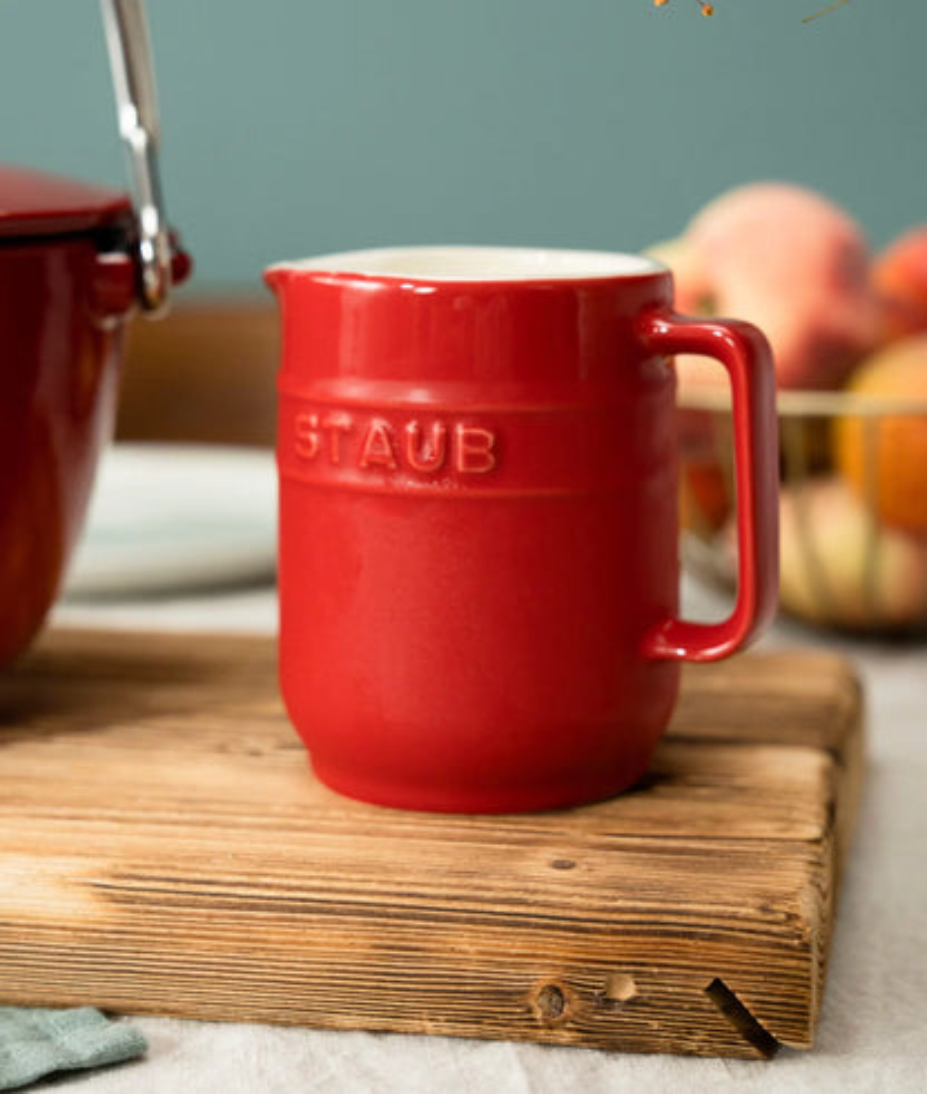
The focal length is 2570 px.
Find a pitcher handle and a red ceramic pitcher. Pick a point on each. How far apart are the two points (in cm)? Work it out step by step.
Pitcher handle: at (749, 482), depth ~ 53.6 cm
Red ceramic pitcher: at (495, 520), depth ~ 53.8 cm
Offset in the image plane ~ 5.4 cm
Depth offset = 53.8 - 53.6 = 0.2 cm
Straight-line distance = sqrt(offset in the image plane**2 + depth offset**2) = sqrt(5.4**2 + 0.2**2) = 5.4 cm
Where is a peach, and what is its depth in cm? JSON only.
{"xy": [781, 279], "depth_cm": 77.6}
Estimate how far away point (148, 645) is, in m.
0.702
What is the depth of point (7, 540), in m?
0.608
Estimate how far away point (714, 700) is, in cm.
64.2
